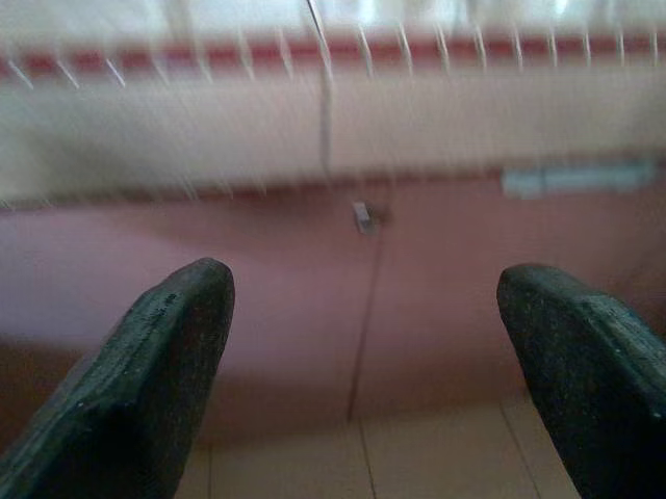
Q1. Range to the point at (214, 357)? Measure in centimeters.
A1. 8.9 cm

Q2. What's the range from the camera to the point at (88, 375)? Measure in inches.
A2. 2.3 in

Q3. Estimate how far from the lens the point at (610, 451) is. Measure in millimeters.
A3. 64 mm

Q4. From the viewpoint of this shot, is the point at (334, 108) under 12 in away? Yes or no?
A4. yes

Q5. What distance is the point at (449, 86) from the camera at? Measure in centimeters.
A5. 22.0 cm

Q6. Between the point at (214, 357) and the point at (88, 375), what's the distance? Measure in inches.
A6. 1.2 in

